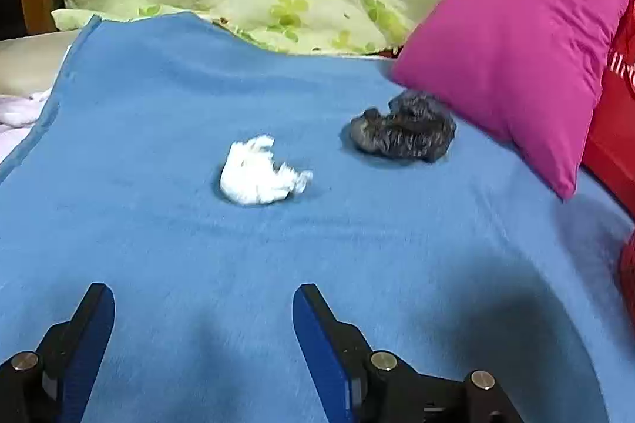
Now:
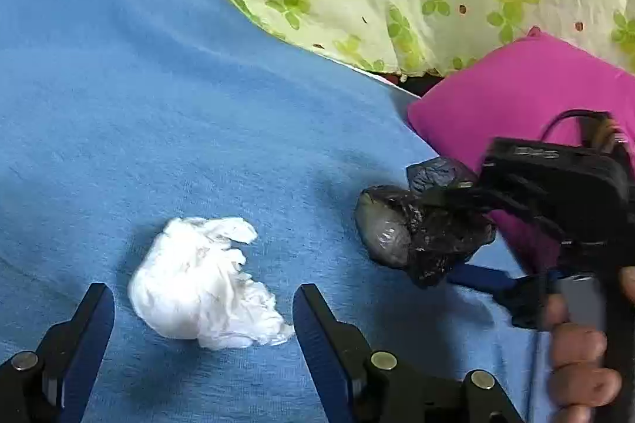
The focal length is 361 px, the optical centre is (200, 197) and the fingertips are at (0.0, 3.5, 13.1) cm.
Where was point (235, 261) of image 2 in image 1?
[269, 157]
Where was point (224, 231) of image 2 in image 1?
[258, 144]
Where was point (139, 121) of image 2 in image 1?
[203, 124]
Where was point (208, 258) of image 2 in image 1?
[253, 159]
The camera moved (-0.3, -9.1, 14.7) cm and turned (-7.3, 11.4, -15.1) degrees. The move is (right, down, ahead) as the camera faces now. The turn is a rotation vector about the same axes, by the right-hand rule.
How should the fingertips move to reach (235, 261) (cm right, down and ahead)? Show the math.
Match in image 1: (269, 157)
Lens distortion: small
With the camera's turn undone = (269, 157) rotated by (7.3, -11.4, 15.1) degrees = (212, 121)
Disparity in y = 121 - 261 = -140 px
Pixels from centre = 121 - 197 = -76 px
Depth = (focal length · move down - pixels from centre · move ahead) / disparity = (361 · (-9.1) - (-76) · 14.7) / (-140) = (-3285.1 - (-1117.2)) / (-140) = -2167.9 / (-140) = 15.5 cm
Right of the camera = (x - centre x) · depth / focal length = (235 - 200) · 15.5 / 361 = 1.5 cm
Down from the camera = (y - centre y) · depth / focal length = (261 - 197) · 15.5 / 361 = 2.7 cm
From the fingertips = (right, down, depth) - fingertips = (1.5, 2.7, 15.5) - (0.0, 3.5, 13.1) = (1.5, -0.8, 2.4) cm
Between the fingers? no
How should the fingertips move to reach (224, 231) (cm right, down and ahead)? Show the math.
Match in image 1: (258, 144)
Lens distortion: small
With the camera's turn undone = (258, 144) rotated by (7.3, -11.4, 15.1) degrees = (205, 105)
Disparity in y = 105 - 231 = -126 px
Pixels from centre = 105 - 197 = -92 px
Depth = (focal length · move down - pixels from centre · move ahead) / disparity = (361 · (-9.1) - (-92) · 14.7) / (-126) = (-3285.1 - (-1352.4)) / (-126) = -1932.7 / (-126) = 15.3 cm
Right of the camera = (x - centre x) · depth / focal length = (224 - 200) · 15.3 / 361 = 1.0 cm
Down from the camera = (y - centre y) · depth / focal length = (231 - 197) · 15.3 / 361 = 1.4 cm
From the fingertips = (right, down, depth) - fingertips = (1.0, 1.4, 15.3) - (0.0, 3.5, 13.1) = (1.0, -2.1, 2.2) cm
Between the fingers? no
